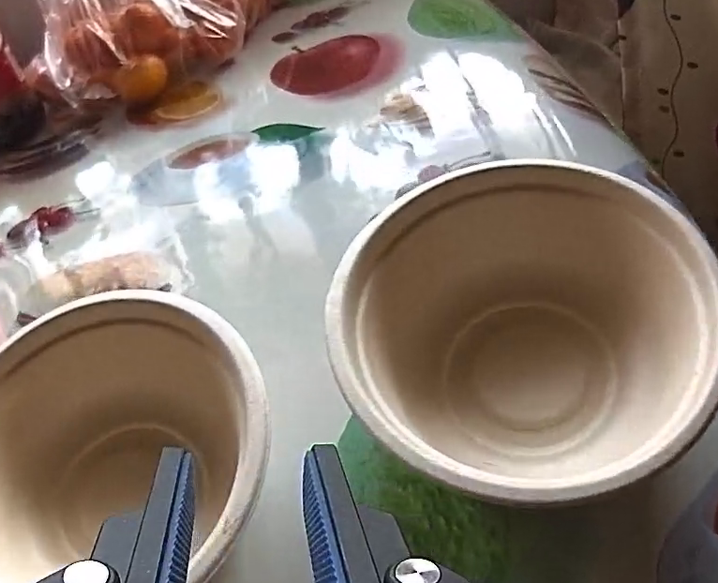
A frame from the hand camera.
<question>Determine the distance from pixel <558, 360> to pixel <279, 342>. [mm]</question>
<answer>114mm</answer>
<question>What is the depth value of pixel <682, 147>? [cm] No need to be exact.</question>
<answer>41cm</answer>
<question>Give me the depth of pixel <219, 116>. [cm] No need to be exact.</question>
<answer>37cm</answer>
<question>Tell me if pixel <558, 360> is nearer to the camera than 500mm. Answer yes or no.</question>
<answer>yes</answer>
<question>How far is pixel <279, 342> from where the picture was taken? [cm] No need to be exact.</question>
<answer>24cm</answer>
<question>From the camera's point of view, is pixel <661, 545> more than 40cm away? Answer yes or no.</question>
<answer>no</answer>
